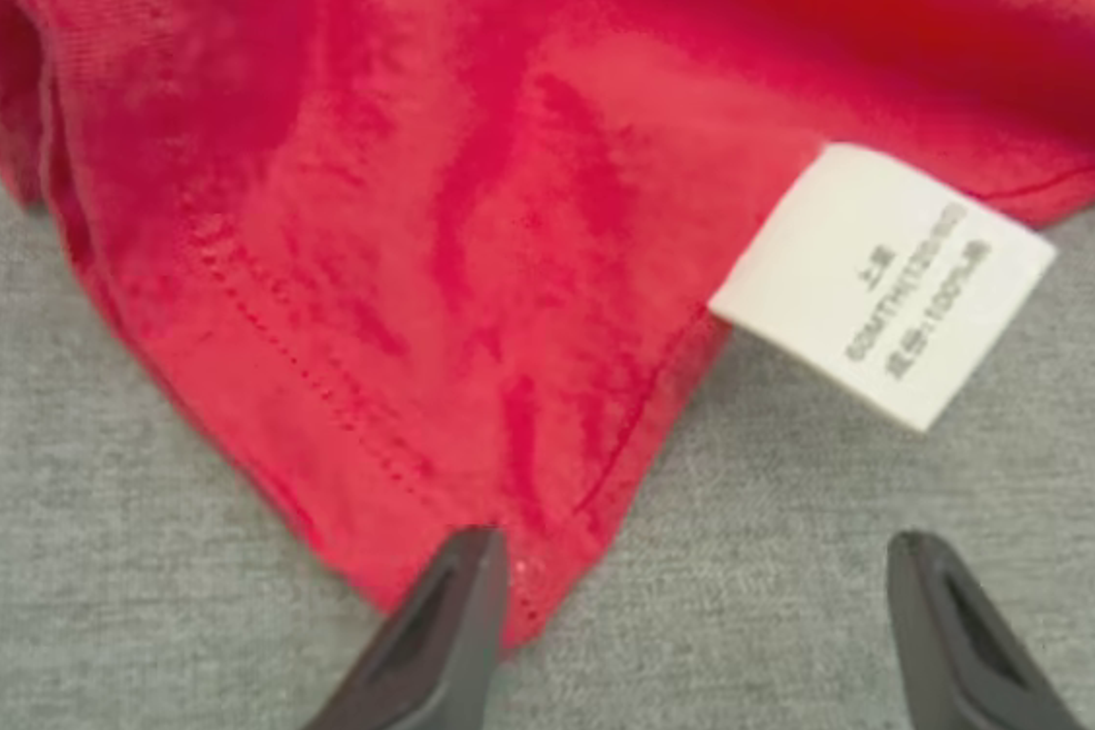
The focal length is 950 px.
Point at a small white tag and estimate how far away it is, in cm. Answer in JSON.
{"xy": [882, 286], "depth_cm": 10.4}
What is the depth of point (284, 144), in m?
0.124
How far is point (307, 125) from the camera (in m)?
0.125
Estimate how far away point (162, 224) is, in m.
0.114
